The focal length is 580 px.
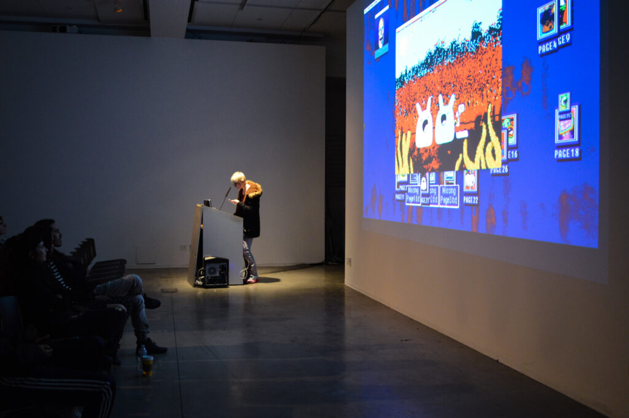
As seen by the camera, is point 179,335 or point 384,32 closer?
point 179,335

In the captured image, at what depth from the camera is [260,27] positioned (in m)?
10.4

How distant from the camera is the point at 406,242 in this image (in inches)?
240

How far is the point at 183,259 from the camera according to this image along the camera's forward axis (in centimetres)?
999

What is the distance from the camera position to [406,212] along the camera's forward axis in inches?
239

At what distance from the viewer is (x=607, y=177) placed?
3348 mm

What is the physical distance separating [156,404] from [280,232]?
6925 mm

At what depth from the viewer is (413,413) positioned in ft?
11.2

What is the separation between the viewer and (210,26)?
10.2 metres

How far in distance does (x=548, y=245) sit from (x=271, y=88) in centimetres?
730

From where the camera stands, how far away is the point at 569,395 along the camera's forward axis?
3.64 meters

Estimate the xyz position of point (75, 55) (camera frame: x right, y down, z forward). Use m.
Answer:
(-3.96, -2.54, 9.53)

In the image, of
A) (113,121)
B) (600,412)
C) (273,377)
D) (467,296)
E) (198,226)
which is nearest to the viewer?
(600,412)

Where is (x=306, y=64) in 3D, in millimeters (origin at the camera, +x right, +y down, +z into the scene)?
(-150, -2629, 10453)

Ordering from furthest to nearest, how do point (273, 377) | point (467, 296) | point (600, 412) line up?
1. point (467, 296)
2. point (273, 377)
3. point (600, 412)

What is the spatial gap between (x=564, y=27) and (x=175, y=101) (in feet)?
24.5

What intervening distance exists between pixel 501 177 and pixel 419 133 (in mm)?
1495

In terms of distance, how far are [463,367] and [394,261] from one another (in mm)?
2256

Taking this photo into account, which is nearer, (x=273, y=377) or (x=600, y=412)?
(x=600, y=412)

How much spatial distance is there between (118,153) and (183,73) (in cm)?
177

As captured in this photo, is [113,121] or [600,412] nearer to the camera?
[600,412]

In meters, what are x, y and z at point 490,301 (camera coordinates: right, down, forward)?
(1.39, 0.73, 4.55)

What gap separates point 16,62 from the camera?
9.34 m
